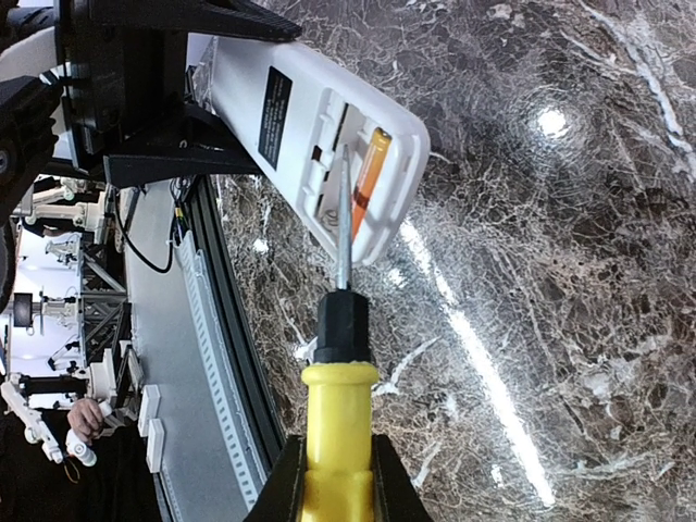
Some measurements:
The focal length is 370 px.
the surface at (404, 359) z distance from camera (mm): 212
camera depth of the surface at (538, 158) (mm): 157
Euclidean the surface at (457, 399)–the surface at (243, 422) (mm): 244
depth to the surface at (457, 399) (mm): 182
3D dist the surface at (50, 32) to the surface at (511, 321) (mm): 242
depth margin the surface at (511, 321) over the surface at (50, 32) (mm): 66
